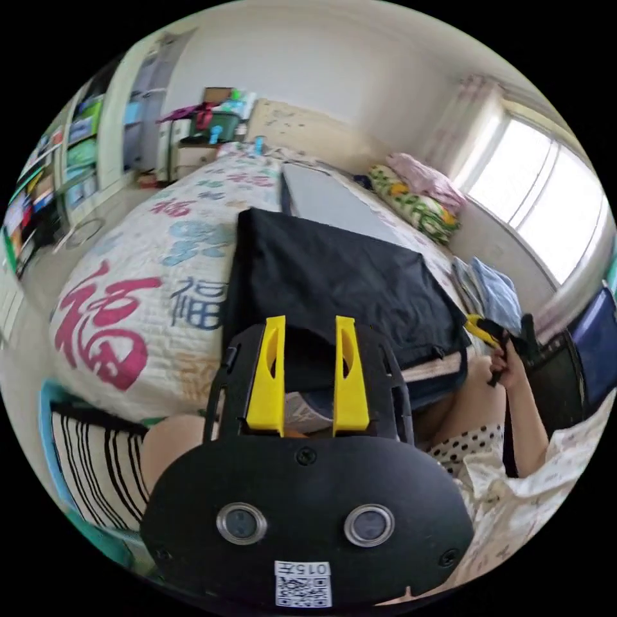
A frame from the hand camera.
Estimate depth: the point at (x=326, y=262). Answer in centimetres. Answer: 32.5
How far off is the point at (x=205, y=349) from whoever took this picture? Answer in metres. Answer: 0.180
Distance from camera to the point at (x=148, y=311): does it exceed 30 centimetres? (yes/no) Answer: no
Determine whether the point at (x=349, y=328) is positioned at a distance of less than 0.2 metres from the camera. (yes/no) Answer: yes
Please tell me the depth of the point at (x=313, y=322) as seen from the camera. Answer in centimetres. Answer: 23.7
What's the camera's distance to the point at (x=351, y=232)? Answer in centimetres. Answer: 44.1
